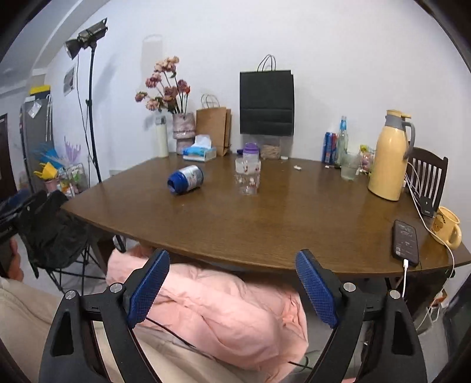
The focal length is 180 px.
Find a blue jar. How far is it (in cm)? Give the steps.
Pixel: (187, 178)
Edge pixels: (168, 187), (202, 172)
Span in the image = √((202 − 168)² + (187 − 172)²) = 37 px
Real span ≈ 10.8 cm
Depth = focal length × real span / span in the image = 180 × 10.8 / 37 = 52.5 cm
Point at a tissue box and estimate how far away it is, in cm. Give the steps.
Pixel: (210, 153)
Edge pixels: (187, 160), (216, 152)
Span in the image = √((216 − 187)² + (160 − 152)²) = 30 px
Real span ≈ 14.4 cm
Depth = focal length × real span / span in the image = 180 × 14.4 / 30 = 86.4 cm
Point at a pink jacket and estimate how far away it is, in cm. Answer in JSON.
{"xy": [252, 326], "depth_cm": 22.3}
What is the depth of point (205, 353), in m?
0.21
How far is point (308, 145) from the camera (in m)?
0.88
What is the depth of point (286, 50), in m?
0.68
